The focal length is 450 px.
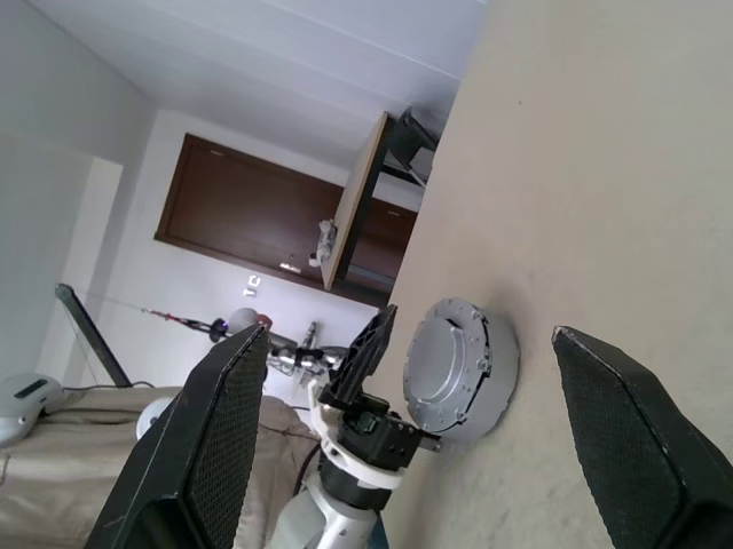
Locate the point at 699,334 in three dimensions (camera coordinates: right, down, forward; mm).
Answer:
(128, 24, 170)

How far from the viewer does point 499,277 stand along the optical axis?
33.7 cm

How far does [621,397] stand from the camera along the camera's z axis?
77mm

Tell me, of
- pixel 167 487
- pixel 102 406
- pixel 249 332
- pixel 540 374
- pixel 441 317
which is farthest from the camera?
pixel 102 406

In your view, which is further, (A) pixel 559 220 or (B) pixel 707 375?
(A) pixel 559 220

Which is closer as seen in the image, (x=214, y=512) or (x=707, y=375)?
(x=214, y=512)

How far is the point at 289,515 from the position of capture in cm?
30.7

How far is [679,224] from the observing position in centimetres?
19.3

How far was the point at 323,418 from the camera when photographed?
31.1 cm

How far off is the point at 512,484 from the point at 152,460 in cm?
23.5

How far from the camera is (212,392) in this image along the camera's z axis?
0.245 ft

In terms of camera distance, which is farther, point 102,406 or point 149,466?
point 102,406

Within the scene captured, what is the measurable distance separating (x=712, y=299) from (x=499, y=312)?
156 millimetres

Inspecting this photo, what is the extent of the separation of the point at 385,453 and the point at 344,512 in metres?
0.047

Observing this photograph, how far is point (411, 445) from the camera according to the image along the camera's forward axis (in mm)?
307

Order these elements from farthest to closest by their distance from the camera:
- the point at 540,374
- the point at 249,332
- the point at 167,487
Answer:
the point at 540,374, the point at 249,332, the point at 167,487

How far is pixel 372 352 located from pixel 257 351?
0.744 feet

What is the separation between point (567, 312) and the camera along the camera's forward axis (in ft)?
0.816

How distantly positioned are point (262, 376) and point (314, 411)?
0.761ft

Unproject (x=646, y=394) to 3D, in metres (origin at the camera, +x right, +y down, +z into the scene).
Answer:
(0.047, 0.021, 0.075)

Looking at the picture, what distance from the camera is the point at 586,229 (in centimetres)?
25.5

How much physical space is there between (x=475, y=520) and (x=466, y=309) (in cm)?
13.2

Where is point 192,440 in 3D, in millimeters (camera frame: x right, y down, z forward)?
(-25, 25, 67)
